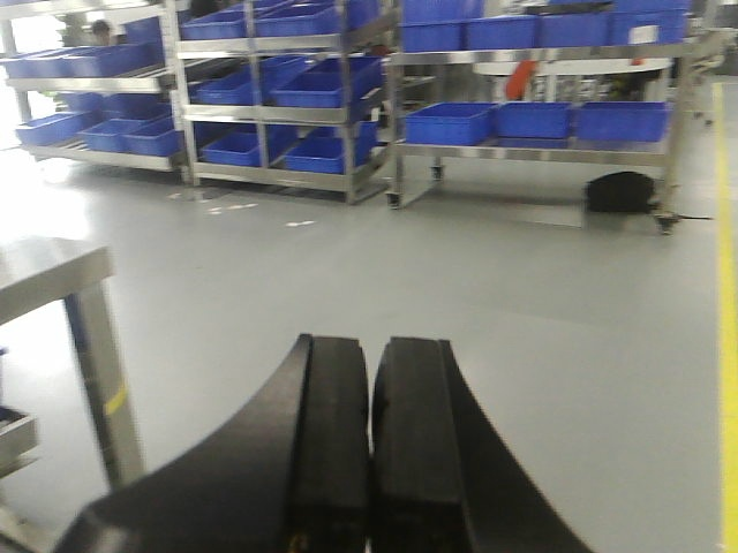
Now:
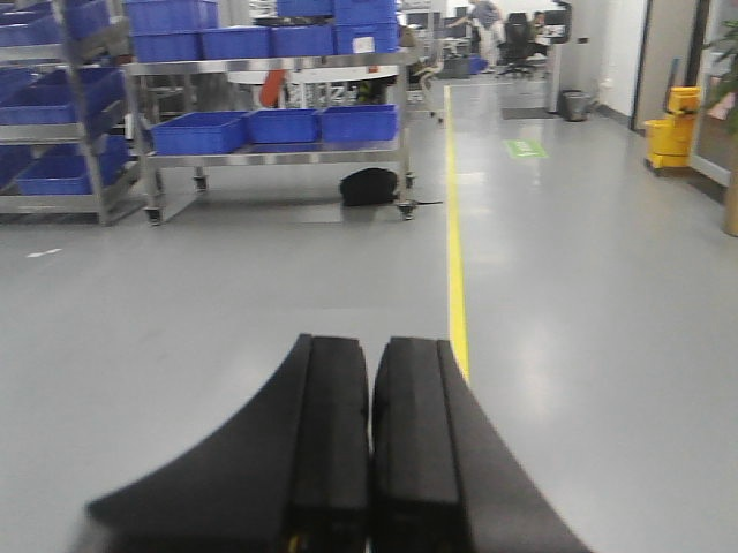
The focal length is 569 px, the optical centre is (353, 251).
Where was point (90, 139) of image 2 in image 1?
[350, 124]
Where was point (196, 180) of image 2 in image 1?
[434, 169]
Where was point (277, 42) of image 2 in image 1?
[544, 31]
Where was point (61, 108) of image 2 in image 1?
[330, 94]
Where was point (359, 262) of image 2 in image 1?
[605, 275]
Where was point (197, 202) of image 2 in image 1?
[433, 190]
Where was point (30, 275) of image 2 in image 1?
[286, 241]
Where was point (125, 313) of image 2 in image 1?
[362, 289]
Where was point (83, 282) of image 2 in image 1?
[328, 254]
